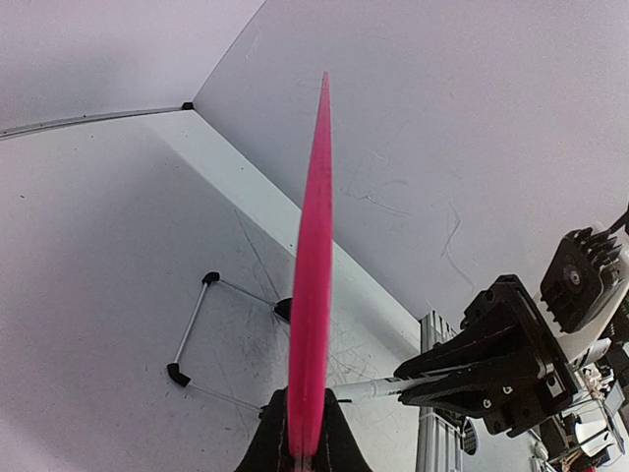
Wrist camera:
- depth reading for point x=144, y=76: 50.6 cm.
- point x=432, y=365 z distance from camera: 16.7 cm.
- point x=287, y=152 distance from viewpoint: 70.8 cm.
- point x=413, y=239 observed depth: 69.1 cm.
